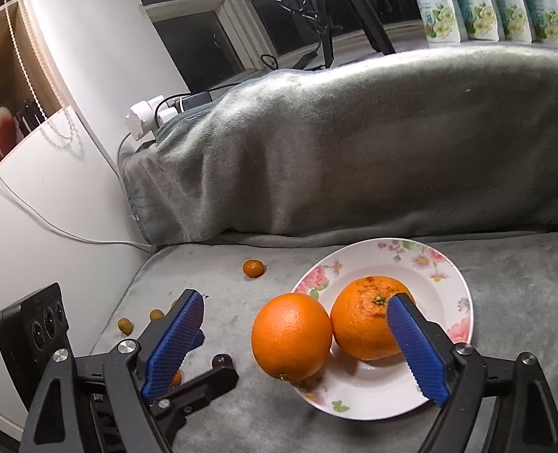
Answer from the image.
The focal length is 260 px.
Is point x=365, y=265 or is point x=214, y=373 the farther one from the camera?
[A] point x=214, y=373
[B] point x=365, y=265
[B] point x=365, y=265

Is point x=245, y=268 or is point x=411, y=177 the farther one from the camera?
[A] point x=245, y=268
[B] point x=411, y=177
[A] point x=245, y=268

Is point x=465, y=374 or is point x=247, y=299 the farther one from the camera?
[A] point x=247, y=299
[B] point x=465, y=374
[A] point x=247, y=299

